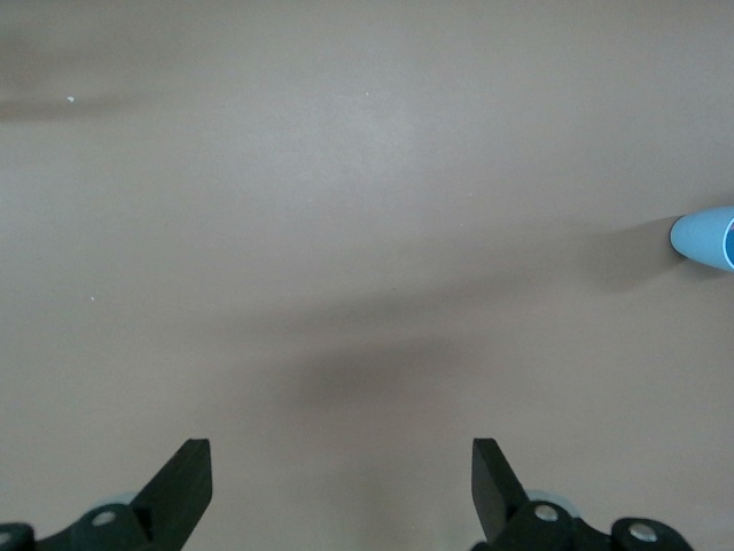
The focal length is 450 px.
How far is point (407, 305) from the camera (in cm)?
58.6
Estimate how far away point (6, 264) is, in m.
0.566
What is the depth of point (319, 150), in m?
0.552
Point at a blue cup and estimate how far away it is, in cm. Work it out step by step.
Pixel: (705, 238)
Edge pixels: (701, 211), (701, 263)
Size in the image = 263 - 211 = 52 px
True size ≈ 6.2 cm
Depth = focal length × true size / size in the image = 450 × 6.2 / 52 = 53.7 cm
